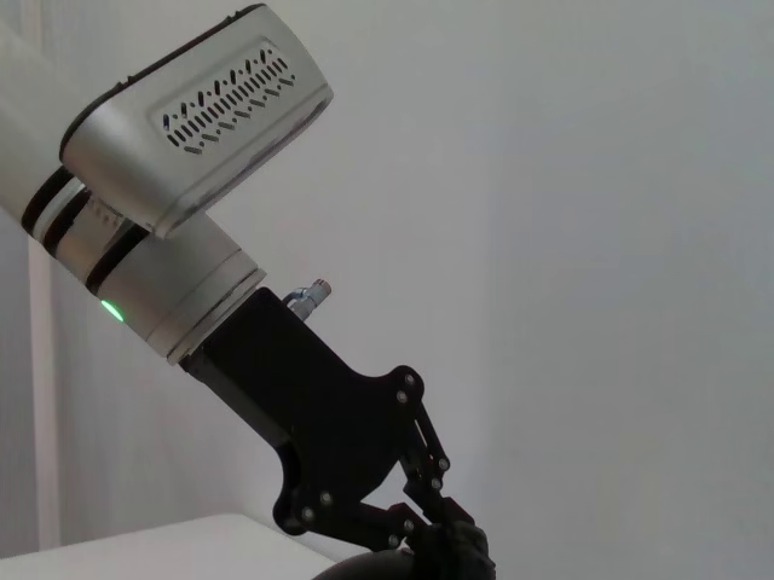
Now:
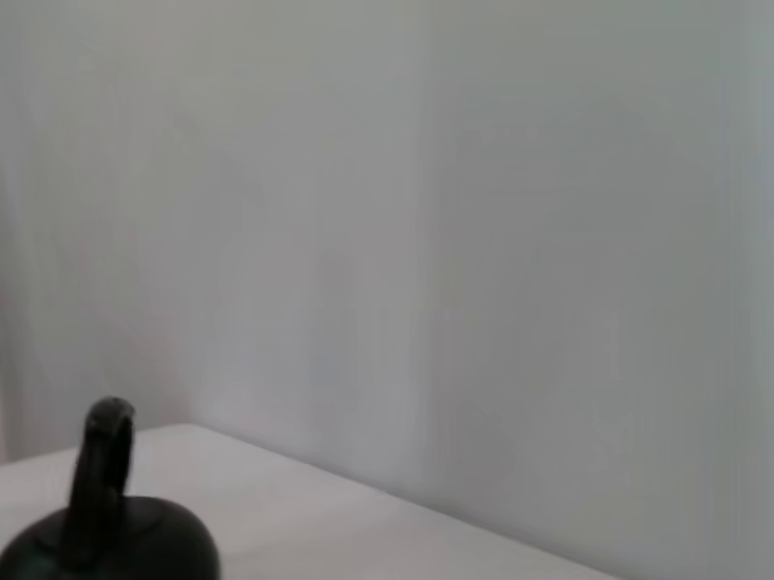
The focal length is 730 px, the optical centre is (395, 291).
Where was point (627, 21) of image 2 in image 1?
[713, 157]
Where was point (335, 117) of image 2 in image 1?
[407, 226]
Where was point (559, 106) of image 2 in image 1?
[639, 235]
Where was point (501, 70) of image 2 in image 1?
[579, 194]
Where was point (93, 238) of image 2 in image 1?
hidden
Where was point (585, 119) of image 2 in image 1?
[667, 250]
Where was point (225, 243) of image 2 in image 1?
hidden
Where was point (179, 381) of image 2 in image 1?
[234, 470]
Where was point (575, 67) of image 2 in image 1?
[656, 198]
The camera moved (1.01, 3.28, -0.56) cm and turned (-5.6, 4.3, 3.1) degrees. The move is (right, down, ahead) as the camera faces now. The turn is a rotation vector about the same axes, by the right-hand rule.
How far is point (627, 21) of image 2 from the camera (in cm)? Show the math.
In image 1: (713, 157)
Lens distortion: small
Corrected for the turn = (713, 157) rotated by (5.6, -4.3, -3.1) degrees = (647, 71)
Parallax in y = 71 - 21 = 50 px
Pixels from centre = 71 - 291 = -220 px
Depth = (focal length × move down - pixels from centre × move ahead) / parallax = (730 × 3.28 - (-220) × (-0.56)) / 50 = (2394.4 - 123.2) / 50 = 2271.2 / 50 = 45.4 cm
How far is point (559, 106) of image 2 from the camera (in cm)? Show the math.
In image 1: (639, 235)
Lens distortion: small
Corrected for the turn = (639, 235) rotated by (5.6, -4.3, -3.1) degrees = (577, 153)
Parallax in y = 153 - 106 = 47 px
Pixels from centre = 153 - 291 = -138 px
Depth = (focal length × move down - pixels from centre × move ahead) / parallax = (730 × 3.28 - (-138) × (-0.56)) / 47 = (2394.4 - 77.28) / 47 = 2317.12 / 47 = 49.3 cm
